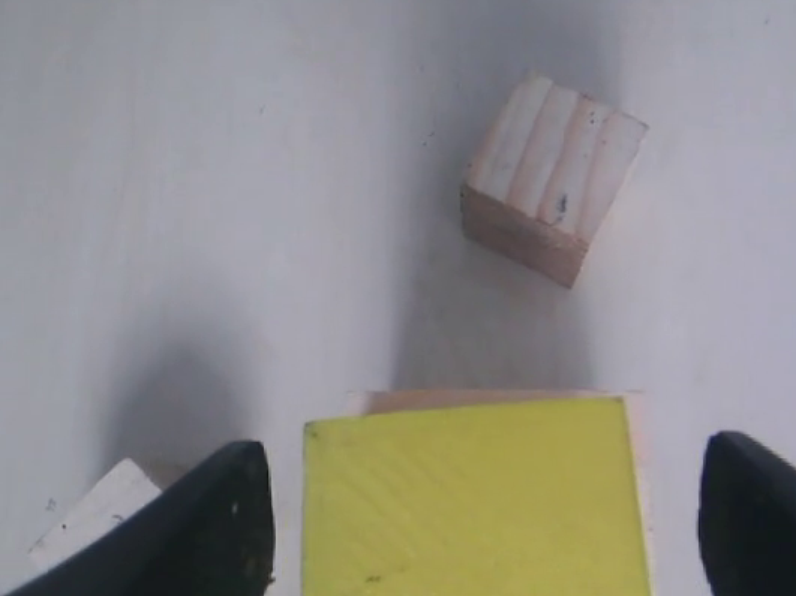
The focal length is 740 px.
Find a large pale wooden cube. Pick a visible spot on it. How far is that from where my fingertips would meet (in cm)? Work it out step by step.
Where the fingertips would meet: pixel (487, 491), depth ≈ 12.0 cm
Large pale wooden cube: pixel (547, 172), depth ≈ 25.4 cm
Forward = object depth - fingertip depth = 25.4 - 12.0 = 13.4 cm
Right of the fingertips ≈ 2.3 cm
Down from the fingertips ≈ -7.2 cm
Straight-line distance = sqrt(forward^2 + right^2 + down^2) = sqrt(13.4^2 + 2.3^2 + (-7.2)^2) = 15.4 cm
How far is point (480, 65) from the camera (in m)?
0.324
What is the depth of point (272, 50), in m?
0.329
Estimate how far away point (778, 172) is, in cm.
30.5
